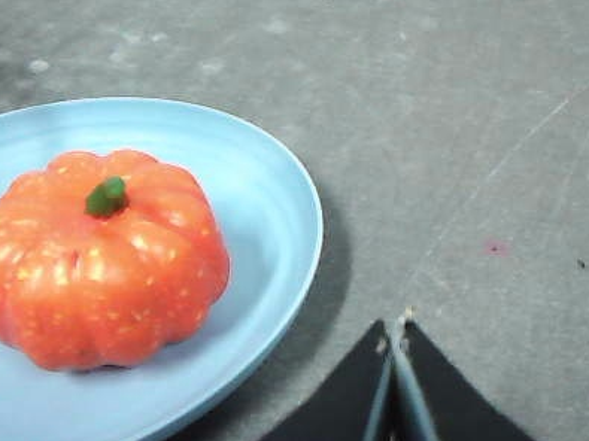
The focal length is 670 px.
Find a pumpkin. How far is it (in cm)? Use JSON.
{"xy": [99, 259], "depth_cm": 20.4}
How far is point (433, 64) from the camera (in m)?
0.41
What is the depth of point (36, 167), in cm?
31.6
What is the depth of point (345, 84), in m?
0.39
